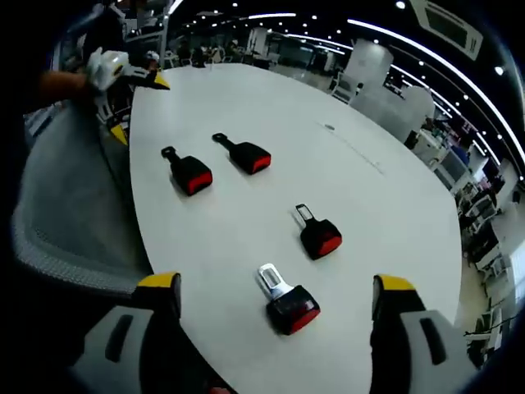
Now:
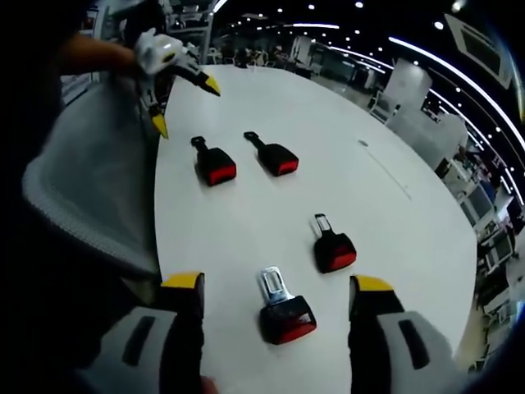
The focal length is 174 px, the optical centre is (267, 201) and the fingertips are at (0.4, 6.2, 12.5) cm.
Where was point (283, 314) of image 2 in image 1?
[289, 307]
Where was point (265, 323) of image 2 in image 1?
[274, 318]
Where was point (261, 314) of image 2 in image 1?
[268, 310]
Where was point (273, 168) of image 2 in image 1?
[247, 167]
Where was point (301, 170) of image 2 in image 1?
[274, 164]
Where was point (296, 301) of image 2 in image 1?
[297, 292]
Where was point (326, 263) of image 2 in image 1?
[314, 250]
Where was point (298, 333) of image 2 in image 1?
[305, 320]
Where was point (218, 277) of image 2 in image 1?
[216, 281]
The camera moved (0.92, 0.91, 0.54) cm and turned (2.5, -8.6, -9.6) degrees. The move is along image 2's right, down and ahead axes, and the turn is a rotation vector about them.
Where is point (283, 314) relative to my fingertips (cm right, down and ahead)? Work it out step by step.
Match in image 1: (289, 307)
Lens distortion: too large to triangulate
Depth ≈ 14.3 cm
Right of the camera ≈ 1.5 cm
Down from the camera ≈ 11.0 cm
From the fingertips = (right, down, depth) − fingertips = (1.5, 11.0, 14.3) − (0.4, 6.2, 12.5) = (1.1, 4.8, 1.8) cm
Between the fingers? no
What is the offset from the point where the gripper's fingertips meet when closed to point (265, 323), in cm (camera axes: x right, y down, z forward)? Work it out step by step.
Match in image 1: (274, 318)
Lens distortion: too large to triangulate
Depth ≈ 14.6 cm
Right of the camera ≈ -0.2 cm
Down from the camera ≈ 12.5 cm
From the fingertips = (right, down, depth) − fingertips = (-0.2, 12.5, 14.6) − (0.4, 6.2, 12.5) = (-0.6, 6.3, 2.1) cm
Between the fingers? no
